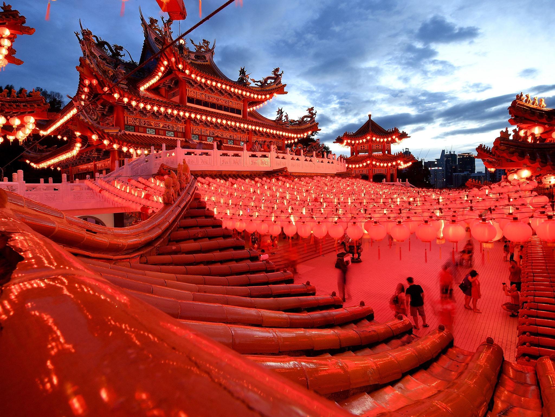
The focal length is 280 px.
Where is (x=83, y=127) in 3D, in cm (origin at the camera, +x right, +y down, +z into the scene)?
(-923, -383, 1317)

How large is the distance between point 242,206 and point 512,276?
744 cm

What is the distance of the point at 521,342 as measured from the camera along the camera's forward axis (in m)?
4.63

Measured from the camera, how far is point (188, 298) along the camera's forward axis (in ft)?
7.71

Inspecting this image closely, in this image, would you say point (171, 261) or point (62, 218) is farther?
point (171, 261)

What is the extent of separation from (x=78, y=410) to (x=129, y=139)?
56.4ft

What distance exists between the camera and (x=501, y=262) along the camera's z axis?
11.8 meters

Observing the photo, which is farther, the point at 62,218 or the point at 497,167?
the point at 497,167

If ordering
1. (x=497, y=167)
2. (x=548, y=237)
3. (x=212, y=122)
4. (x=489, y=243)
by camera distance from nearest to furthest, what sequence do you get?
1. (x=548, y=237)
2. (x=489, y=243)
3. (x=497, y=167)
4. (x=212, y=122)

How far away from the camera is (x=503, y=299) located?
8.06 meters

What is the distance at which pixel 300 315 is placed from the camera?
2.83 metres

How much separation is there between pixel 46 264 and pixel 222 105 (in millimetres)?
22427

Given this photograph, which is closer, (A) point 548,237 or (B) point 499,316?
(A) point 548,237

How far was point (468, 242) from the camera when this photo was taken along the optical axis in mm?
9758

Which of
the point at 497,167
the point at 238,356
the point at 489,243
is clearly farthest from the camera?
the point at 497,167

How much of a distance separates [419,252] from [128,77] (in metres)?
20.1

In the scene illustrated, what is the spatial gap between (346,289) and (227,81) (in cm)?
1775

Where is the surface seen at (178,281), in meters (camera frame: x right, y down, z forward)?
(-1.12, 0.83, 3.15)

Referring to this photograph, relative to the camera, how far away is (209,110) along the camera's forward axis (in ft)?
66.6

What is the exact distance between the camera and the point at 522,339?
462cm

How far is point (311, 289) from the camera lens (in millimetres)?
4039

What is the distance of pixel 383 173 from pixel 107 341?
34.2m

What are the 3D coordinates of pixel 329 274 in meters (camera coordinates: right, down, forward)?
(1.98, 2.48, 10.50)
